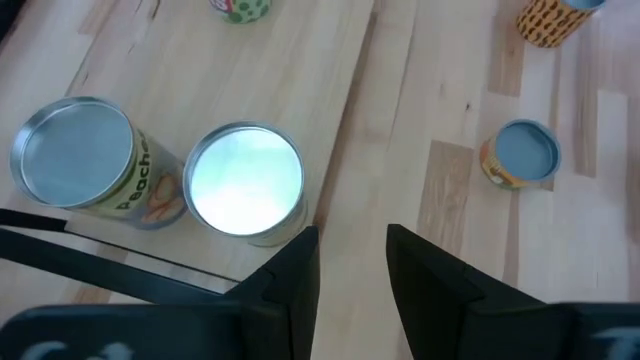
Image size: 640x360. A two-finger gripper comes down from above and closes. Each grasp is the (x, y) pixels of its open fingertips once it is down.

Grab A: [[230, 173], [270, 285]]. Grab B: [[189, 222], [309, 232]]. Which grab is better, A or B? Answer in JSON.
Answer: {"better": "B", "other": "finger_hits_object"}

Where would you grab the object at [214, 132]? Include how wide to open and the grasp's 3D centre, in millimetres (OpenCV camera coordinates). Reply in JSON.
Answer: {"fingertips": [[195, 232], [310, 151]], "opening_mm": 90, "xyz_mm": [-44, 4, 211]}

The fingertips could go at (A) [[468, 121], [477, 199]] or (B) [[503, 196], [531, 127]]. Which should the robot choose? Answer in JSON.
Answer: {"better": "B", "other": "slips"}

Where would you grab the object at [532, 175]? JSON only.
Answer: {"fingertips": [[488, 125], [538, 194]]}

